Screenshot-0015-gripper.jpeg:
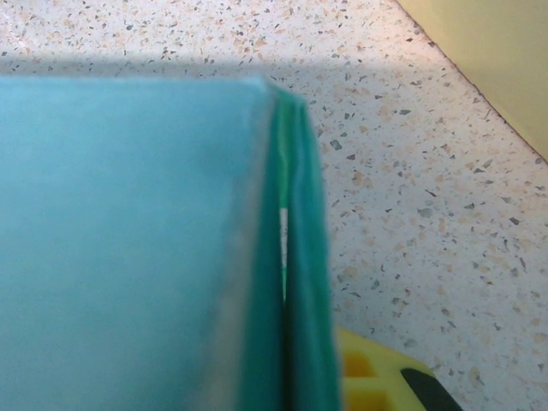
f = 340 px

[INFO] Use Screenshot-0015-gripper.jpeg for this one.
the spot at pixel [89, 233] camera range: 12 centimeters
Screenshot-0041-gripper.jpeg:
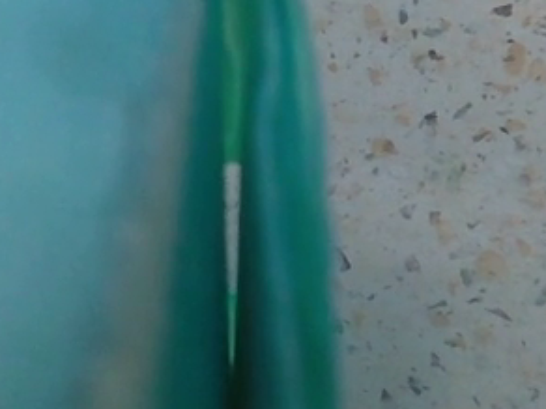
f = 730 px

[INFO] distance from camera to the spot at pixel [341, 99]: 12 centimeters
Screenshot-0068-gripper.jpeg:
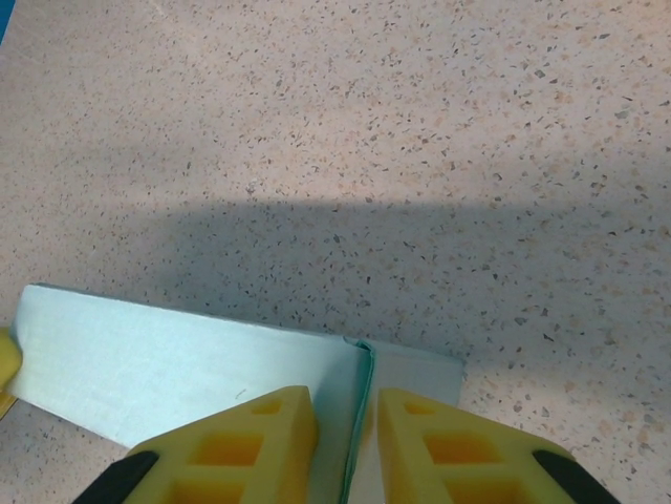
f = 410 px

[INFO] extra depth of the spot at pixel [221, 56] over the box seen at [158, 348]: 18 centimeters
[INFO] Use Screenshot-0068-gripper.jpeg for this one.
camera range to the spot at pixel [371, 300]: 20 centimeters
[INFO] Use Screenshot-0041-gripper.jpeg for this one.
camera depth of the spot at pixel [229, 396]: 9 centimeters
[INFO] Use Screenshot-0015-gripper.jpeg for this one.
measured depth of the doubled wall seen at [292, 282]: 11 centimeters
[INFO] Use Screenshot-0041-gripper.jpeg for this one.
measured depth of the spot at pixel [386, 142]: 12 centimeters
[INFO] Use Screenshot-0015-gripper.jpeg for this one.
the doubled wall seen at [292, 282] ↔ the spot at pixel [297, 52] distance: 10 centimeters
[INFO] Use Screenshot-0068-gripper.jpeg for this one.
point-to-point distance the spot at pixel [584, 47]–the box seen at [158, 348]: 21 centimeters
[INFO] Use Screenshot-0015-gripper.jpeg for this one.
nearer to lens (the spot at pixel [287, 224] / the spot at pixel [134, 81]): The spot at pixel [287, 224]
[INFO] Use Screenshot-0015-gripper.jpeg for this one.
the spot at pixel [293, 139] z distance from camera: 13 centimeters
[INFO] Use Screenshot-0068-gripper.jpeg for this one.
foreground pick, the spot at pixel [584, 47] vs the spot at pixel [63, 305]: The spot at pixel [63, 305]
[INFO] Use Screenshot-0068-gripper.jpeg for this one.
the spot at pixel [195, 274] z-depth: 26 centimeters
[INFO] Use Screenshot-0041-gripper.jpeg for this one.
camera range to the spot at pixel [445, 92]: 12 centimeters
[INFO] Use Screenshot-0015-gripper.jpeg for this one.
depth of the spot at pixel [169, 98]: 14 centimeters
